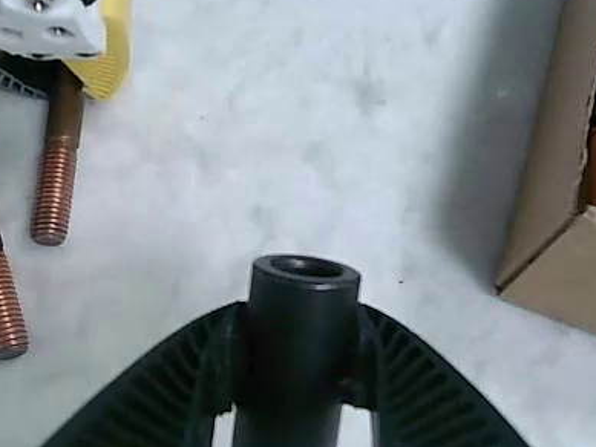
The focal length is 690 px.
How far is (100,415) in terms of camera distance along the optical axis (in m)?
0.099

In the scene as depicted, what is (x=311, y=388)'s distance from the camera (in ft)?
0.395

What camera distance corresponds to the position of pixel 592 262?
0.157 m

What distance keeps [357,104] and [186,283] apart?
0.276ft

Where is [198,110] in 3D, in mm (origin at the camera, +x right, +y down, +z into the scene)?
(-32, -37, 226)

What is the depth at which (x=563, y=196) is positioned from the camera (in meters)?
0.157

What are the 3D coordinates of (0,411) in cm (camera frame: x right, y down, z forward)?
(-7.4, 4.6, 17.5)

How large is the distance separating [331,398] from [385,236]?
0.091 meters

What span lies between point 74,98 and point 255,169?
57 mm

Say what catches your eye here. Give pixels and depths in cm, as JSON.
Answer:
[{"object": "black sleeve", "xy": [293, 377], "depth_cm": 12.0}]

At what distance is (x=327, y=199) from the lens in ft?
0.697

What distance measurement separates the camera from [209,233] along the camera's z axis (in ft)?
0.669

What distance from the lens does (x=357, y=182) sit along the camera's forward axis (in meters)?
0.216

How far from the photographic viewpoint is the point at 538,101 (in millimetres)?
231

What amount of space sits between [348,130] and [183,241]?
2.58 inches

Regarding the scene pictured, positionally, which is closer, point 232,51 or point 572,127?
point 572,127
